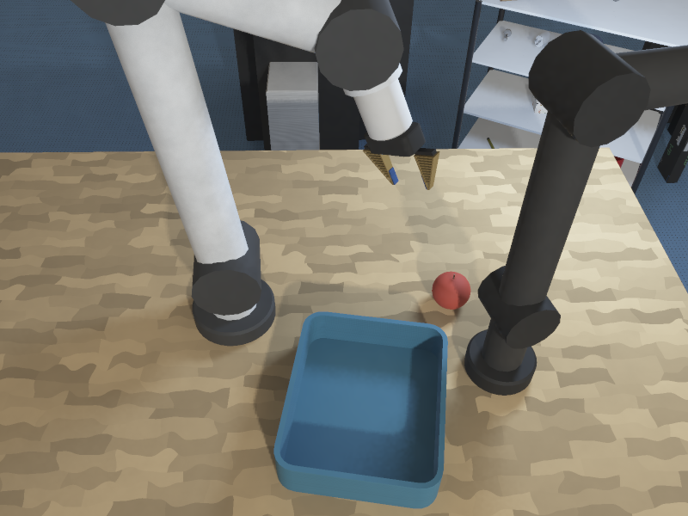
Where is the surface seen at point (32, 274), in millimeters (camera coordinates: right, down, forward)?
(-564, 30, 1138)

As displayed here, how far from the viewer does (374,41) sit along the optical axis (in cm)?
73.4

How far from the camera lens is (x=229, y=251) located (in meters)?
0.920

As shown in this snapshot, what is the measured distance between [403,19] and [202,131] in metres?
1.746

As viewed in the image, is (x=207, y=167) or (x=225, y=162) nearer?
(x=207, y=167)

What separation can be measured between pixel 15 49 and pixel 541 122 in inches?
107.00

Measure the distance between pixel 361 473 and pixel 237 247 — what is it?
369 mm

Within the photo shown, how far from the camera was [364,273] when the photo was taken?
45.18 inches

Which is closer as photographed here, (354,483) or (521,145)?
(354,483)

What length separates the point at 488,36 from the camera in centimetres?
191.3

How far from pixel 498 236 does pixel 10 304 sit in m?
0.894

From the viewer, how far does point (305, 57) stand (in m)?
2.168

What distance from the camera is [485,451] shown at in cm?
90.7

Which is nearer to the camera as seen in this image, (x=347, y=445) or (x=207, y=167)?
(x=207, y=167)

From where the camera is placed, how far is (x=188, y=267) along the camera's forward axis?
3.784ft

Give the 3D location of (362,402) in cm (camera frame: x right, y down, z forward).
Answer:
(2.8, 22.1, 95.8)

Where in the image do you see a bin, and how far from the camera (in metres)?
(365,411), 0.948 metres

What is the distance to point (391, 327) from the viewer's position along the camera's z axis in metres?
0.997
